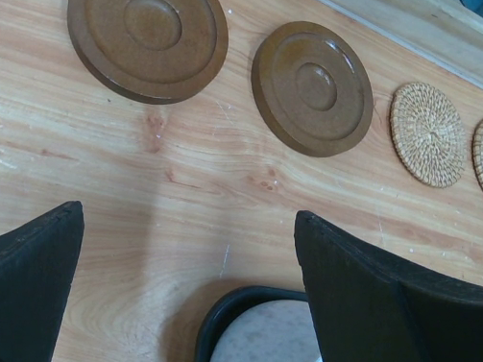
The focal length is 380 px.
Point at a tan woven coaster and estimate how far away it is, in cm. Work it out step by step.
Pixel: (425, 120)
Edge pixels: (411, 84), (445, 186)
Apparent span = √((445 − 411)² + (186 − 84)²) = 108 px
Actual span ≈ 9.8 cm
Distance = focal length × actual span / apparent span = 380 × 9.8 / 108 = 34.5 cm
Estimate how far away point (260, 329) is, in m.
0.186
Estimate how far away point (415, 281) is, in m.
0.078
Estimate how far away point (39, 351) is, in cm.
10.9
